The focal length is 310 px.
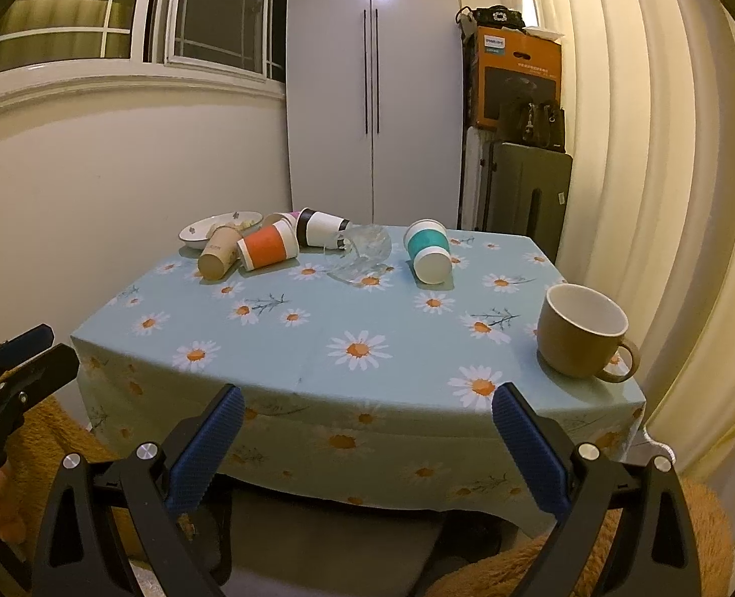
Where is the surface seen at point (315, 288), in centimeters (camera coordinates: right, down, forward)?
(-7.4, -1.4, 43.7)

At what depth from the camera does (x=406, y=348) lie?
32.3 centimetres

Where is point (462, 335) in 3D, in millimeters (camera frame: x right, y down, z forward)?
(108, 42, 339)

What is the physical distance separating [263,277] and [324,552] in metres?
0.52

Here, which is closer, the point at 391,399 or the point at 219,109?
the point at 391,399

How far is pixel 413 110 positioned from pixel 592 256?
1.17 m

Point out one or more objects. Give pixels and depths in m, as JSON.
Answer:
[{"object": "mug", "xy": [579, 336], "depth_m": 0.231}, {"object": "teal-sleeved cup", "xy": [428, 250], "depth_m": 0.420}, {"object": "kraft cup", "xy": [219, 258], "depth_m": 0.448}, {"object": "shallow patterned bowl", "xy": [203, 230], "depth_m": 0.674}]

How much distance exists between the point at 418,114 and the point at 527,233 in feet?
2.86

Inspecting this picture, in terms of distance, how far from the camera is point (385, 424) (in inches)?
10.35

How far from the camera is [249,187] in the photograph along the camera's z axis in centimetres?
136.7

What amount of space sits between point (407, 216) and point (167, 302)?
60.90 inches

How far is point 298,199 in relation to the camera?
180.8cm

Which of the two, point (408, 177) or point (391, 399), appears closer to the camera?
point (391, 399)

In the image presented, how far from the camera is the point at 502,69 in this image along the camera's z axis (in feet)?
3.38

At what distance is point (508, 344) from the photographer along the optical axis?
320 mm

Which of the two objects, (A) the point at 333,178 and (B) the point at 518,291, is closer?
(B) the point at 518,291

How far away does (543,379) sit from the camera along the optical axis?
269mm

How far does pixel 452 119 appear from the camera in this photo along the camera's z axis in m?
1.44
